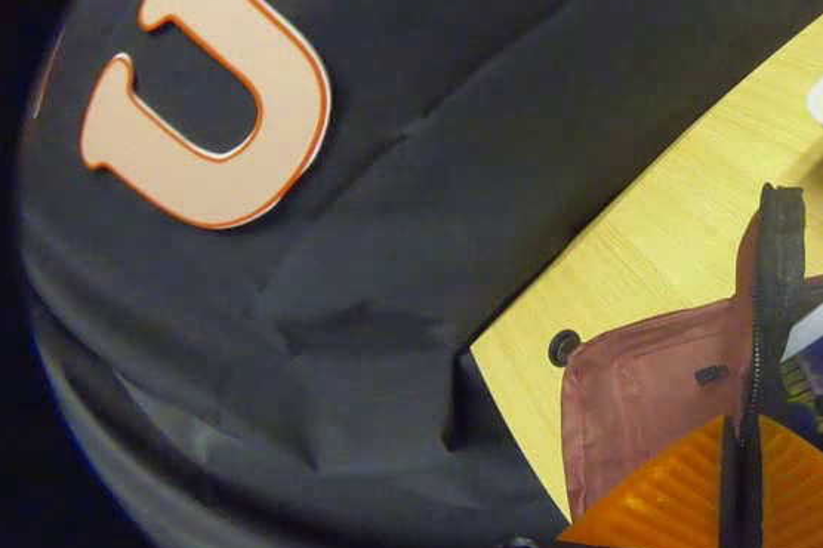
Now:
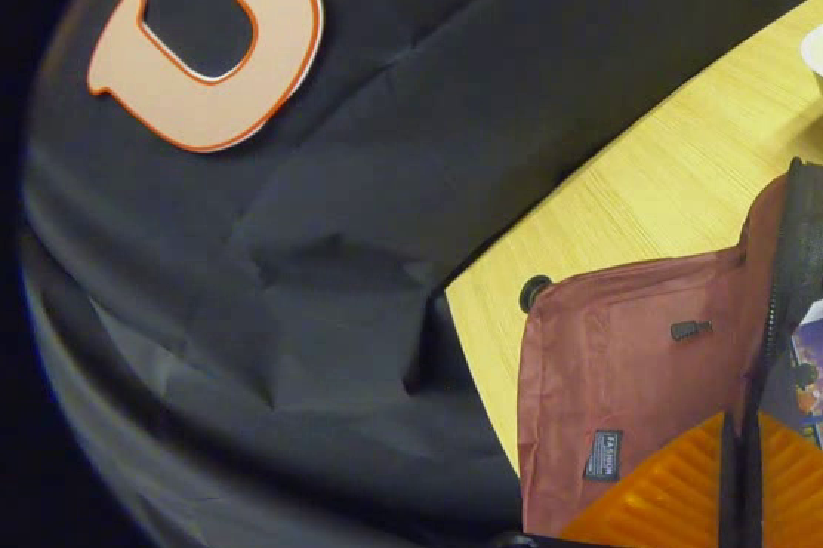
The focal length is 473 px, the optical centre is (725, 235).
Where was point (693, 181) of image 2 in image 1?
[707, 228]
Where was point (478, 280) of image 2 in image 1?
[504, 337]
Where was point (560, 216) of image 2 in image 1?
[578, 271]
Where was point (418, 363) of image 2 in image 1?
[453, 419]
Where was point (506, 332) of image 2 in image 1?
[539, 386]
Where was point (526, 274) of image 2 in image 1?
[551, 329]
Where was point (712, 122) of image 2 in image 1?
[718, 167]
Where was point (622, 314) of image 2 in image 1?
[650, 365]
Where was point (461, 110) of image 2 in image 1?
[475, 175]
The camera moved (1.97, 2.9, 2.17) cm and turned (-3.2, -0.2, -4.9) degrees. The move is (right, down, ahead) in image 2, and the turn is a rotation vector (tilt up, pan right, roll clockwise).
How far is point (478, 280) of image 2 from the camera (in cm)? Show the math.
Same point in image 1: (504, 337)
Lens distortion: too large to triangulate
Depth ≈ 59.2 cm
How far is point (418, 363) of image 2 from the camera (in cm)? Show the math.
Same point in image 1: (453, 419)
Lens distortion: too large to triangulate
Depth ≈ 50.5 cm
